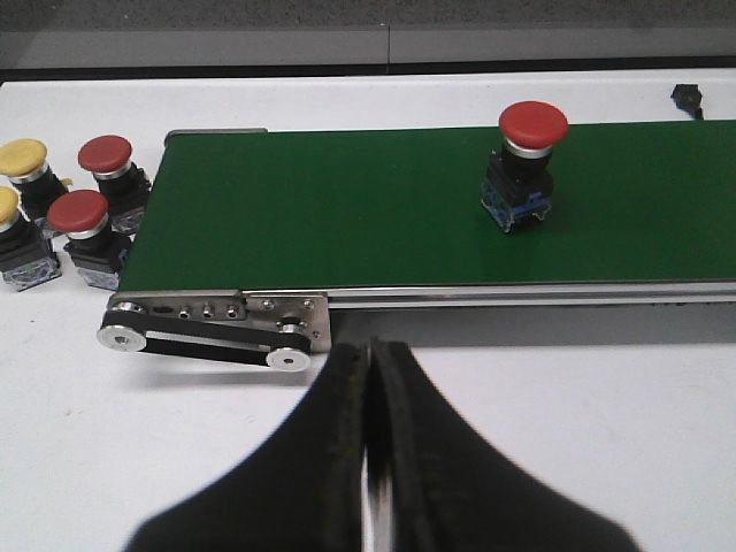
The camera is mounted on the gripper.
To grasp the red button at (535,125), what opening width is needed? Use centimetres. Probably around 3.7 cm.
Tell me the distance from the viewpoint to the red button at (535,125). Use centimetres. The camera is 31.6 cm from the red button at (535,125).
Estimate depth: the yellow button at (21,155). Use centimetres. I'd say 41.5 cm.
